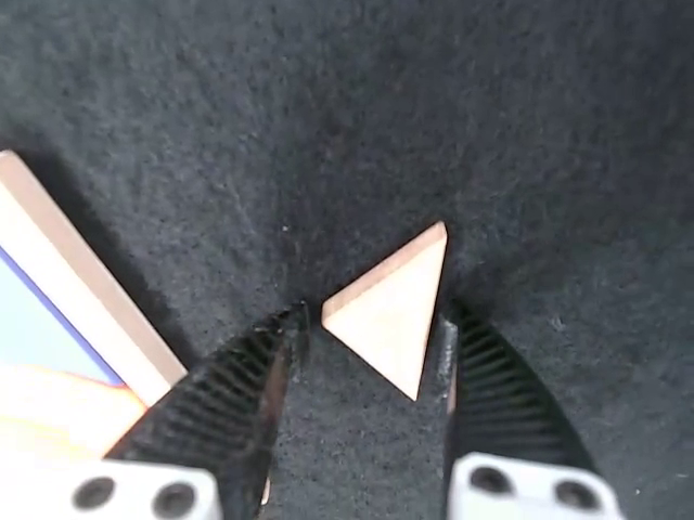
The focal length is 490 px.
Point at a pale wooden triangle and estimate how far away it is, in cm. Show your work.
Pixel: (392, 308)
Edge pixels: (336, 293), (433, 312)
Apparent size = √((433 - 336)² + (312 - 293)²) = 99 px
Actual size ≈ 2.3 cm
Distance = focal length · actual size / apparent size = 490 · 2.3 / 99 = 11.4 cm
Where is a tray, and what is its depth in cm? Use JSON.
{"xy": [75, 281], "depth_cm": 10.3}
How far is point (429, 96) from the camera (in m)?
0.091
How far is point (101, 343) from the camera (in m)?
0.113
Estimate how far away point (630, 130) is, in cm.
9.5
